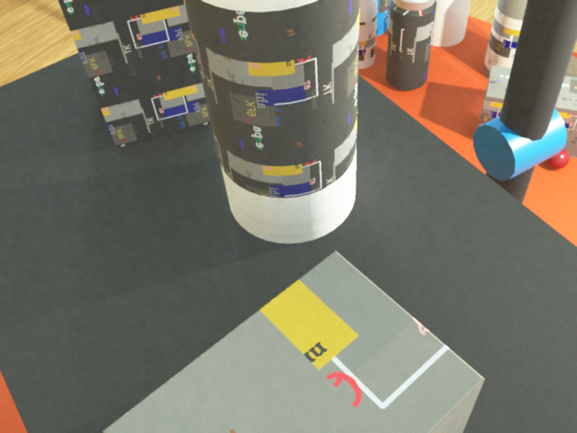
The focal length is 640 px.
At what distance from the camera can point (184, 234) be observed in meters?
0.368

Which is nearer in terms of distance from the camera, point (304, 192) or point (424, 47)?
point (304, 192)

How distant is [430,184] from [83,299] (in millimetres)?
209

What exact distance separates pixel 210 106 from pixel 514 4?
0.656 meters

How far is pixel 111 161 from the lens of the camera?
40.9cm

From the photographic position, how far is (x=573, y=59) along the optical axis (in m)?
0.917

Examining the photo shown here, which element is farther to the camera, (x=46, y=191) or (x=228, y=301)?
(x=46, y=191)

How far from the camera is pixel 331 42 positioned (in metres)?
0.263

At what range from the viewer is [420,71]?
90.1 cm

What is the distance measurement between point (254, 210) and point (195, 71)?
0.105 meters

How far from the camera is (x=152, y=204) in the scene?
384 mm

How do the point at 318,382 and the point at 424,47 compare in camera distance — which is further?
the point at 424,47

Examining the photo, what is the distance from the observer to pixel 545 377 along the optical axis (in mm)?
301

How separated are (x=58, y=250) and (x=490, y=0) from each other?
211.8 centimetres

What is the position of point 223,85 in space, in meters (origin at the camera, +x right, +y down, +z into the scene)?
(-0.028, -0.057, 0.279)

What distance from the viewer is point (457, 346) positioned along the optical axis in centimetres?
31.3

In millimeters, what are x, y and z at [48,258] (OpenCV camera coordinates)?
(-137, 24, 364)
